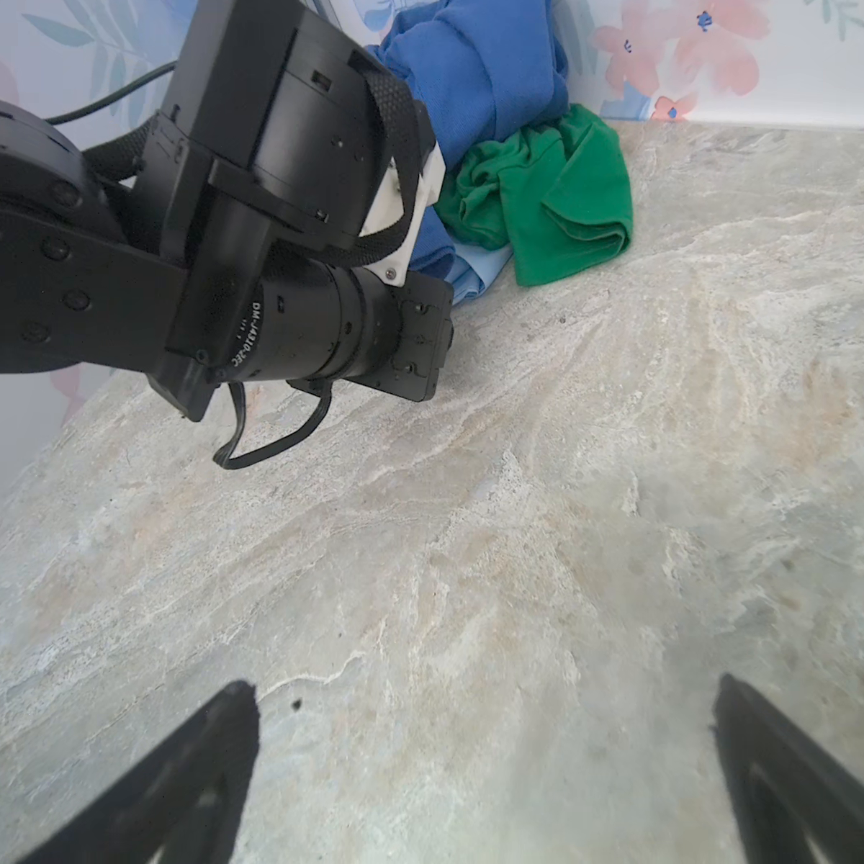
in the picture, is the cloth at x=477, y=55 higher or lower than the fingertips higher
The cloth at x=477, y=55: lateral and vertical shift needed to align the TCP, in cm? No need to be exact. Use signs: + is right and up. (+0, +16)
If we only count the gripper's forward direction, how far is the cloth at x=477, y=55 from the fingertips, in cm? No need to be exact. 39
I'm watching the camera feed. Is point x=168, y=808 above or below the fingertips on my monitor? below
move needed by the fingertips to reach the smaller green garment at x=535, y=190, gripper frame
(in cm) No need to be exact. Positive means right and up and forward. (+4, +7, +33)
